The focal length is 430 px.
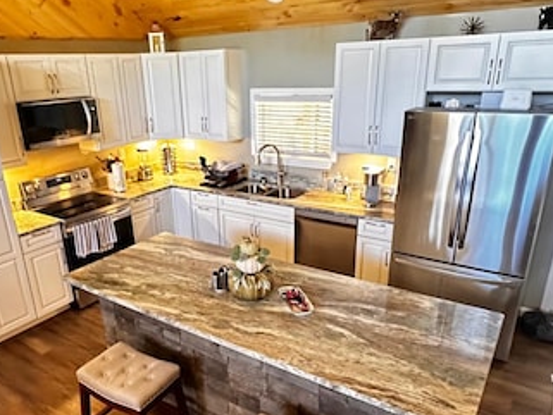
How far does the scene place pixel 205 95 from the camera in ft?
15.5

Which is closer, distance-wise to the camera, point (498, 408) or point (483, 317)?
point (483, 317)

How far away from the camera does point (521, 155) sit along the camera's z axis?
3067mm

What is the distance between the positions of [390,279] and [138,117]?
3.19 meters

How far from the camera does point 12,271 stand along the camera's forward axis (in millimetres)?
3495

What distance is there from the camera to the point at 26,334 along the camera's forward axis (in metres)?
3.62

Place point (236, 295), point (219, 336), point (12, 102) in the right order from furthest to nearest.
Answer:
1. point (12, 102)
2. point (236, 295)
3. point (219, 336)

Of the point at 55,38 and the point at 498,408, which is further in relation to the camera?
the point at 55,38

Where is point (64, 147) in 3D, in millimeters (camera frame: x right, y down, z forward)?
(-2238, -619, 4355)

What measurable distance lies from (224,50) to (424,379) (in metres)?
3.75

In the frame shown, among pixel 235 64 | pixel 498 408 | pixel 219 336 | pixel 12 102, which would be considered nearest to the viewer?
pixel 219 336

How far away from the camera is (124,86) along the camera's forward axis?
4601 millimetres

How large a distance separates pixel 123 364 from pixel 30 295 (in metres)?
1.90

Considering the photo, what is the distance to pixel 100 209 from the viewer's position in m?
4.10

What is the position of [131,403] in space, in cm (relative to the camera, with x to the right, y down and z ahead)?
(-76, 102, 210)

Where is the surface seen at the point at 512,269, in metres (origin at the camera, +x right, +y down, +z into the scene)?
(1.66, 0.46, 3.25)

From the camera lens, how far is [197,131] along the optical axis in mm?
4880

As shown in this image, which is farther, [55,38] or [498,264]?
[55,38]

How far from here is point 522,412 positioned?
2899 millimetres

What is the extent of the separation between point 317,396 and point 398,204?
1889 mm

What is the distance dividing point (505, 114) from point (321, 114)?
1779 mm

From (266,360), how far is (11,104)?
3.27 m

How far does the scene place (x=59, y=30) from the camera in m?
4.12
